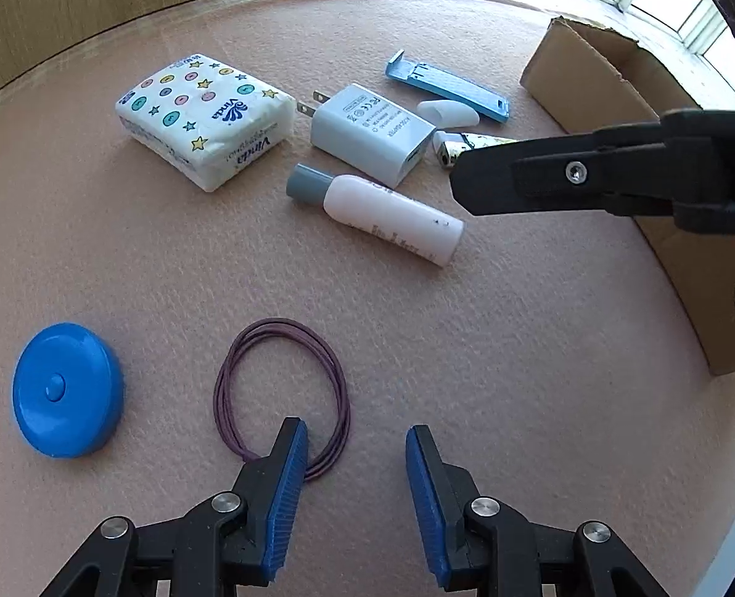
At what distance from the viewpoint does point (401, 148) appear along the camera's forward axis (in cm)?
15.0

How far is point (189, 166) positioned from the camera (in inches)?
5.35

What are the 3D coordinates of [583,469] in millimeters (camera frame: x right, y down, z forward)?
(95, 72, 134)

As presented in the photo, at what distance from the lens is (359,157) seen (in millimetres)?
159

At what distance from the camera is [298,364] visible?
0.131 m

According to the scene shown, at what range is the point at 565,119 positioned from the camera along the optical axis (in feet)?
0.700

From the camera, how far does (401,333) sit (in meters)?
0.142

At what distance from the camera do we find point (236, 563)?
0.059m

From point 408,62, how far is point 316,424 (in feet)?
0.728

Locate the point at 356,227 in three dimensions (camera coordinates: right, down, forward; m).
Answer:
(-0.004, -0.028, 0.148)

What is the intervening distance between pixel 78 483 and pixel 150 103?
15.9cm

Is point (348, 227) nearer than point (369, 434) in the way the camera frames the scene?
No

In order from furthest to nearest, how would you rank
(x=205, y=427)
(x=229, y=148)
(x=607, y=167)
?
(x=229, y=148)
(x=205, y=427)
(x=607, y=167)

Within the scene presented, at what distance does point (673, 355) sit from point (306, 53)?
0.945 ft

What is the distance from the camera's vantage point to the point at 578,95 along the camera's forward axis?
0.193 m

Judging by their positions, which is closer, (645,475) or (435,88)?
(645,475)

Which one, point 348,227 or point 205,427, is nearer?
point 205,427

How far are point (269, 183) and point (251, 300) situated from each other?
56 millimetres

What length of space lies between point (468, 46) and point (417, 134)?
0.167 meters

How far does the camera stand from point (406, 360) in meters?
0.139

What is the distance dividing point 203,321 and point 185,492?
62 mm

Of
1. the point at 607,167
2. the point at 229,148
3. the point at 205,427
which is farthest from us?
the point at 229,148

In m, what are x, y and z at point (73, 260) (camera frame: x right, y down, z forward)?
(-0.127, -0.020, 0.129)
